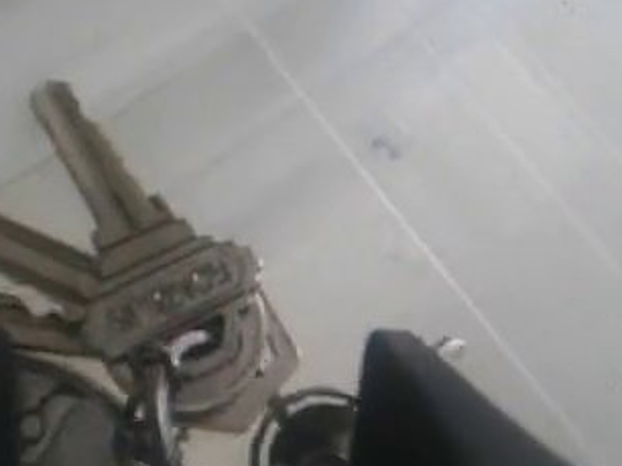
If I'm looking through this camera, how far away is pixel <202, 76>? A rough figure will do. 0.24 m.
What's the camera's distance to pixel <568, 94>? A rough figure will do. 0.27 m.
How much distance separates the camera from pixel <606, 49>? A rough figure will do. 0.28 m.
camera to pixel <399, 25> distance pls
A rough figure will do. 0.26 m.
How long would a straight line from pixel <608, 214> to pixel <399, 25> be? A rough figure will do. 0.07 m.
From where this photo was taken, how far away is pixel <608, 214>? A rough figure will do. 0.26 m.
